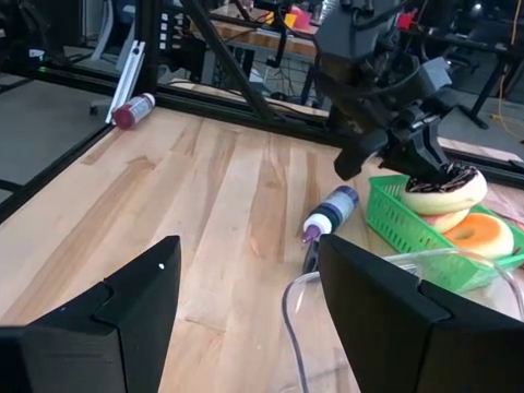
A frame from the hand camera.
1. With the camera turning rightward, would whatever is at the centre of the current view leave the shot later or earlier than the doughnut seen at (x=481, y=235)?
Earlier
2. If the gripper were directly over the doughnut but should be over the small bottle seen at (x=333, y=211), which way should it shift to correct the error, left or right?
Left
